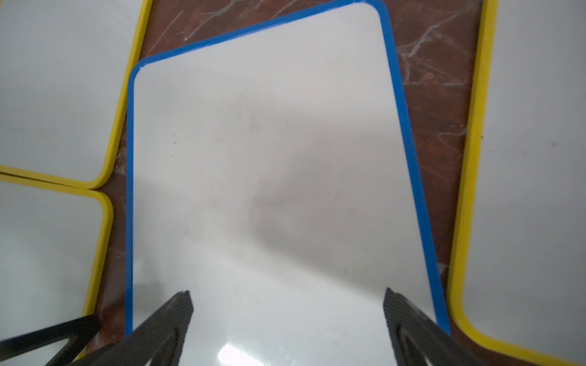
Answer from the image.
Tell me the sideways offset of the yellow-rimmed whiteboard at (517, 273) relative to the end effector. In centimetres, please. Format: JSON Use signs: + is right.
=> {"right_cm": 12}
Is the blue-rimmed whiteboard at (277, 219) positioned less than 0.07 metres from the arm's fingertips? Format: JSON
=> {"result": true}
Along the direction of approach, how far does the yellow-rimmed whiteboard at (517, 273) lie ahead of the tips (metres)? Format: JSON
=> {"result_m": 0.02}
